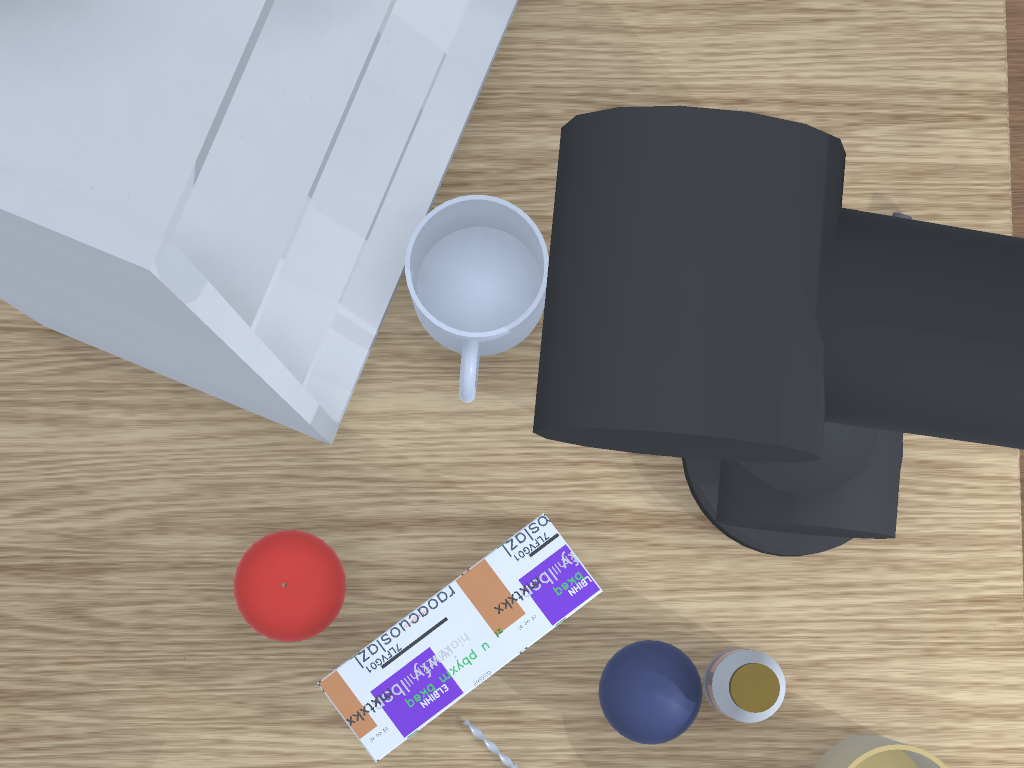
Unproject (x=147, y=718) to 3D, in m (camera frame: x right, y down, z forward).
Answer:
(-0.240, 0.220, 1.460)

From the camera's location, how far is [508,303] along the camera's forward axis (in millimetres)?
1485

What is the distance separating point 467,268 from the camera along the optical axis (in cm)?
148.8

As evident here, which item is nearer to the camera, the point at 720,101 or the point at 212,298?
the point at 212,298

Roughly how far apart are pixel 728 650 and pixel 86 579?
0.425 metres

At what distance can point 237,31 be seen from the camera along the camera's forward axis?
74.7cm

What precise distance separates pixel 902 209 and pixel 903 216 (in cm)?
1.6

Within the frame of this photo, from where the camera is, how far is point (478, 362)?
4.789 feet

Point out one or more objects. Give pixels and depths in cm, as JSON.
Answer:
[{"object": "mug", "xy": [477, 279], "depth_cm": 148.7}, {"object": "box", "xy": [459, 637], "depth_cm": 126.1}]

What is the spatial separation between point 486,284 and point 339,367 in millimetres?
113

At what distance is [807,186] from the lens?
80.7 centimetres

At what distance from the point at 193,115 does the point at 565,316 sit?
0.159 metres

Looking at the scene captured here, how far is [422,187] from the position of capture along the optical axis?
4.869ft

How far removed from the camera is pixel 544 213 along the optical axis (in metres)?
1.496

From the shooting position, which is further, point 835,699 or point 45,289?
point 835,699

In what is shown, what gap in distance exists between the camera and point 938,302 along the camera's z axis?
827mm

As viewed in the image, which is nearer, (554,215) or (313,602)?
(554,215)

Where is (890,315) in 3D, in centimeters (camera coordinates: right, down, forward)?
(14.0, -2.5, 82.0)
